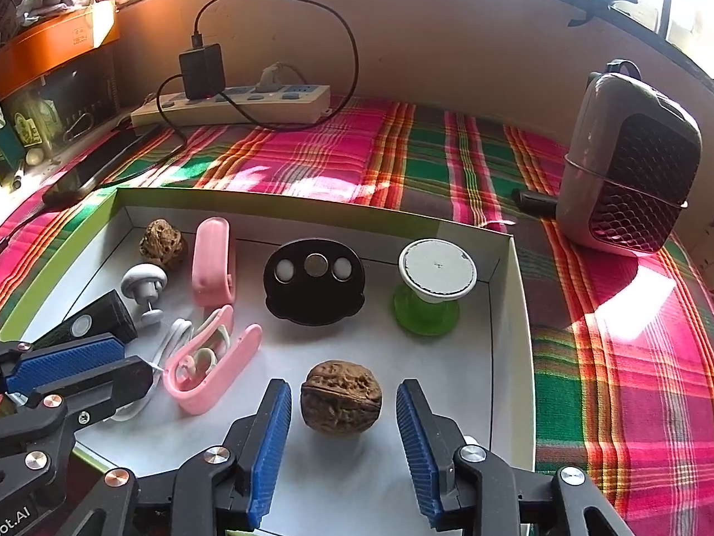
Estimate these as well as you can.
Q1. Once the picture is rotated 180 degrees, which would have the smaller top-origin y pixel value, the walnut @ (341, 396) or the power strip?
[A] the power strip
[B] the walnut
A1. B

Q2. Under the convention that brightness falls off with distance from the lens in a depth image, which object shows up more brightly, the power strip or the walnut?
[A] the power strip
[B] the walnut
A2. B

